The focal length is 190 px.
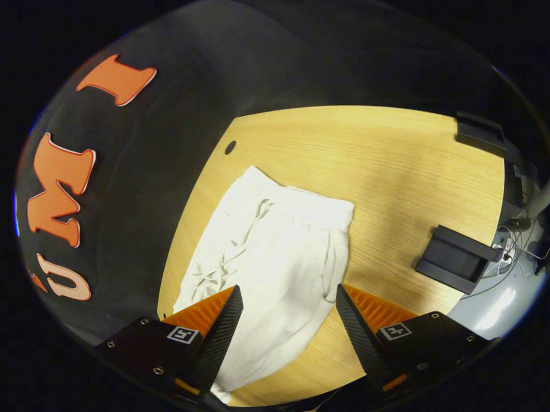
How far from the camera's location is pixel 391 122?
0.207 m

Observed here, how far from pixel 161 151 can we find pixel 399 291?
65.1 cm

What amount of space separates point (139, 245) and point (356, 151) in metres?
0.743

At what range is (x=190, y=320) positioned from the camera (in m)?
0.081

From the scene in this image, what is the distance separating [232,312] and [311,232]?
153 mm

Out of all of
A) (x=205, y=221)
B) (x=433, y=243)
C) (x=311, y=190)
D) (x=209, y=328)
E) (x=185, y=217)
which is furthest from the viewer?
(x=185, y=217)

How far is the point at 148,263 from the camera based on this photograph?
58.4 centimetres

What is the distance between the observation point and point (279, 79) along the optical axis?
513 millimetres

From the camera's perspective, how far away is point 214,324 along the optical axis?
81mm

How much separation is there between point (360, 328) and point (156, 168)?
625 mm

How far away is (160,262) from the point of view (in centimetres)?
62.5

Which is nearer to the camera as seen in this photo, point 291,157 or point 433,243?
point 433,243

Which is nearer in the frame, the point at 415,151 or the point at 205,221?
the point at 415,151

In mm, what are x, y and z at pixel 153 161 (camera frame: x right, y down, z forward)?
(-378, -159, 461)

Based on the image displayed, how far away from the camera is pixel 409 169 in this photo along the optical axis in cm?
17.3

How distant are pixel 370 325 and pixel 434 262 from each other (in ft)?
0.357

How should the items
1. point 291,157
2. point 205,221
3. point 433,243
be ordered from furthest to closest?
point 205,221 → point 291,157 → point 433,243

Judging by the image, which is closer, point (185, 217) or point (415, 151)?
point (415, 151)

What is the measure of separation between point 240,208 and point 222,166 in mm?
234

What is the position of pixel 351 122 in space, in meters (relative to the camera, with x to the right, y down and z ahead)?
(0.127, -0.163, 0.261)

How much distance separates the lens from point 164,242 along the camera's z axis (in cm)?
61.5

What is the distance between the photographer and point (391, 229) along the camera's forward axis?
17.0cm

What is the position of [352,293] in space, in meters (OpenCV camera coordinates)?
(0.057, 0.074, 0.113)
